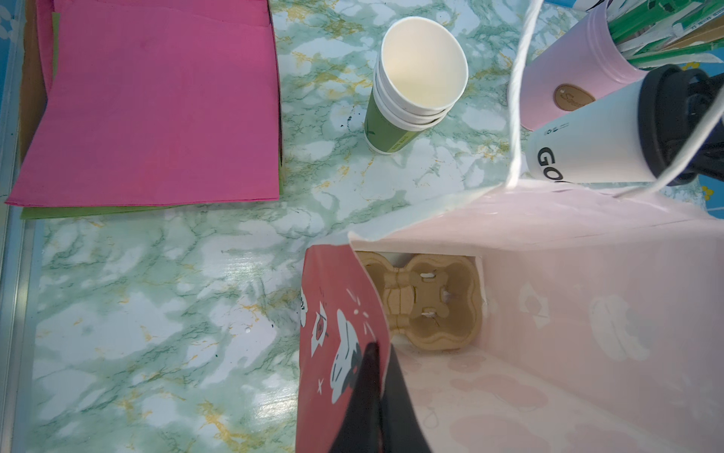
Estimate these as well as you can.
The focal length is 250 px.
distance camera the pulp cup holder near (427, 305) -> About 277 millimetres from the camera.
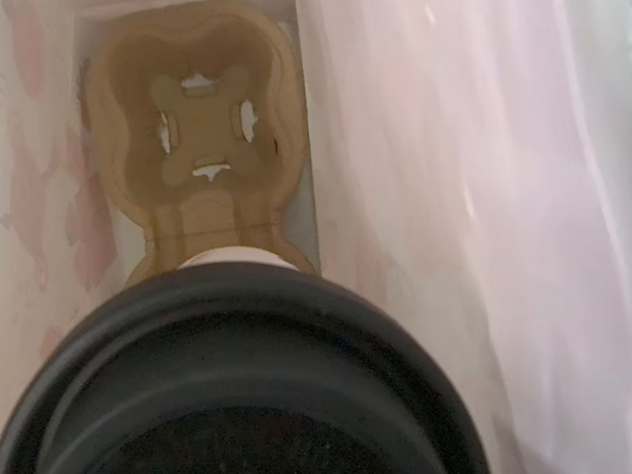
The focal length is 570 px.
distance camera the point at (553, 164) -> About 83 millimetres from the camera.
